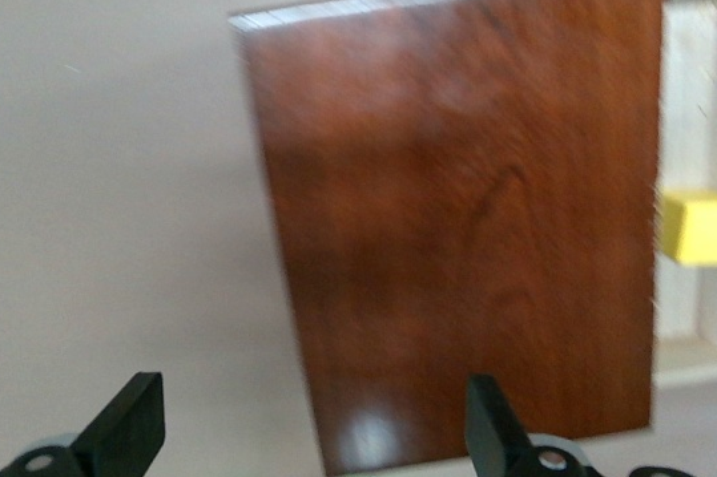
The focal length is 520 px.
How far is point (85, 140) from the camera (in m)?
0.521
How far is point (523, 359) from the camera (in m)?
0.371
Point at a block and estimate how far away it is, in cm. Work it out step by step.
Pixel: (704, 222)
Edge pixels: (703, 190), (703, 265)
Apparent size = 265 - 190 = 75 px
Real size ≈ 5.9 cm
Depth = focal length × real size / apparent size = 520 × 5.9 / 75 = 40.9 cm
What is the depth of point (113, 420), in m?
0.123
